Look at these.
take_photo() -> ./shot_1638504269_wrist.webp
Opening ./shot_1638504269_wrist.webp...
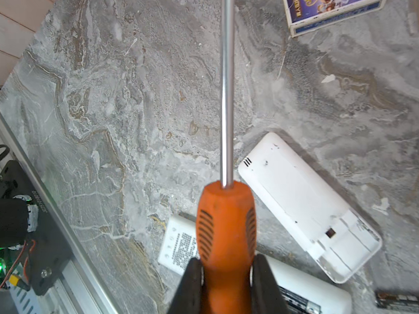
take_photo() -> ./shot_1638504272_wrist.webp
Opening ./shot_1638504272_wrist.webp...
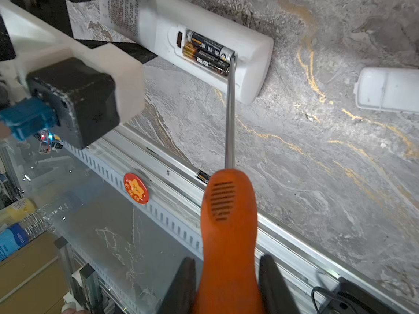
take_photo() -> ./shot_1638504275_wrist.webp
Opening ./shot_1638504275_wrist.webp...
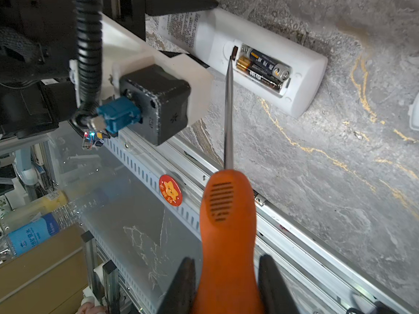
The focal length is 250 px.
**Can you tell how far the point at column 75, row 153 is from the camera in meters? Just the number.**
0.630

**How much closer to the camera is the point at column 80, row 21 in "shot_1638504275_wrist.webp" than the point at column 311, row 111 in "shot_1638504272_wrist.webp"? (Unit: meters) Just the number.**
0.082

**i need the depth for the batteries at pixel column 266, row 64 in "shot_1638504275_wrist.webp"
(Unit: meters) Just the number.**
0.190

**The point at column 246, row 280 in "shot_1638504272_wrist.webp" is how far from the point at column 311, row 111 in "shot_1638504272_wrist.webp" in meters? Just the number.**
0.136

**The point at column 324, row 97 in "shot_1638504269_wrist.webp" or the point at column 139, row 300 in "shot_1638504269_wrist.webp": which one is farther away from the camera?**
point at column 139, row 300 in "shot_1638504269_wrist.webp"

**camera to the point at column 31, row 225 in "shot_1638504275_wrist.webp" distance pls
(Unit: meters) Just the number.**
0.722

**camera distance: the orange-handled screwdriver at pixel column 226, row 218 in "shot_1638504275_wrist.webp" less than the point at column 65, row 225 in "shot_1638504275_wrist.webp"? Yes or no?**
Yes

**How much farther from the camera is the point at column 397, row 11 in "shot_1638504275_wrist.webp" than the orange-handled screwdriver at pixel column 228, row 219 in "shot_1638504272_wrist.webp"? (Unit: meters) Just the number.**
0.051

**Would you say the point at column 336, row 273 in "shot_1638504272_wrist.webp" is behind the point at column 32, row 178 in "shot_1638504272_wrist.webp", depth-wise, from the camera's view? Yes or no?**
No

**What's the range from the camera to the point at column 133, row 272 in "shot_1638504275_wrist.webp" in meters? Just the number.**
0.636

